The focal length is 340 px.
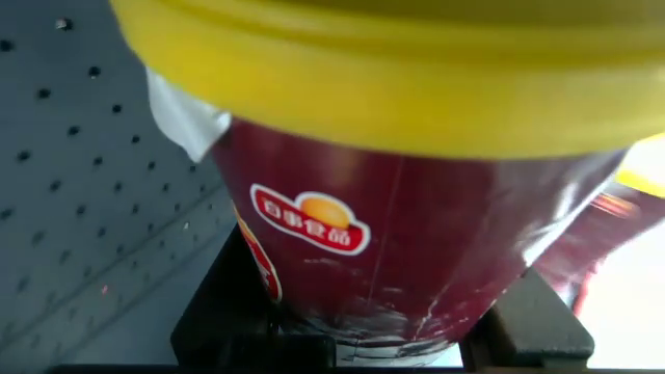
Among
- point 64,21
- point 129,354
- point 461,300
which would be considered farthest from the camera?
point 129,354

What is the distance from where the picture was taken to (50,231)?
209 millimetres

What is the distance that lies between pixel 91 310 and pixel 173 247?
0.236 ft

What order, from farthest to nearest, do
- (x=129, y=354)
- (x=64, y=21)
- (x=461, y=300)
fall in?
(x=129, y=354), (x=64, y=21), (x=461, y=300)

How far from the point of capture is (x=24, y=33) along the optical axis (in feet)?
0.510

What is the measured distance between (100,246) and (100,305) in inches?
2.32

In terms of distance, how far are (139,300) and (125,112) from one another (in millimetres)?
172

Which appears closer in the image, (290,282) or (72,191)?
(290,282)

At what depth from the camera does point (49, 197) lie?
0.199 meters

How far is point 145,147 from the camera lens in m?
0.232

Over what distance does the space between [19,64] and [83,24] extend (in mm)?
34

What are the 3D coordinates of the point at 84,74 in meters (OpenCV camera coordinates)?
(-0.131, -0.059, 0.181)

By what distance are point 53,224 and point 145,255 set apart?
3.14 inches

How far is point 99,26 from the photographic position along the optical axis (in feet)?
0.577

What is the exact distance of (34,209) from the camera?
196 mm

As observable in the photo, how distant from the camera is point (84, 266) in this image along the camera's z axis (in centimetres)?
24.1

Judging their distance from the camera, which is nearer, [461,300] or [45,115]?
[461,300]

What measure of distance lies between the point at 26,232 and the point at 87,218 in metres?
0.032

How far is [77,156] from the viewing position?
199 millimetres

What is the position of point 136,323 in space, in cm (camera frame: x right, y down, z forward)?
(-16.4, 11.4, 28.6)

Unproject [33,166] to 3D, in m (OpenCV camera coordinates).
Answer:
(-0.160, -0.011, 0.185)

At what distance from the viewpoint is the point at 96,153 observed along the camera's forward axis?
0.207 meters

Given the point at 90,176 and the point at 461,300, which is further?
the point at 90,176
